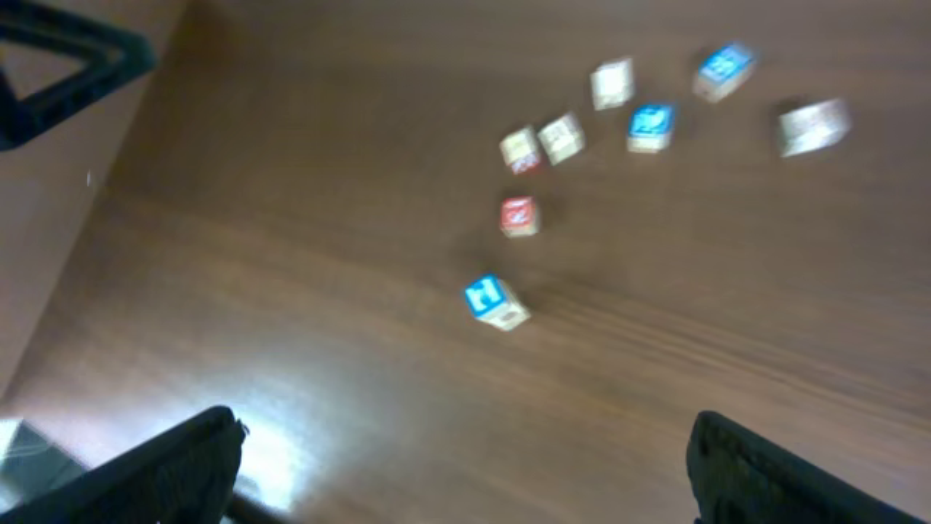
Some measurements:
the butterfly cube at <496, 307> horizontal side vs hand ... Right
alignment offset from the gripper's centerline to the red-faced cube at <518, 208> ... 0.056 m right, 0.083 m down
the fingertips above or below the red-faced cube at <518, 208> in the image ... Below
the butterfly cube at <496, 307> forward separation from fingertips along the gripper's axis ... 0.280 m
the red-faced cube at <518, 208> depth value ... 0.489 m
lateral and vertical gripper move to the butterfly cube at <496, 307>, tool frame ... 0.028 m right, 0.133 m down
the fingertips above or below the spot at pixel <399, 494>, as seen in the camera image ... Above
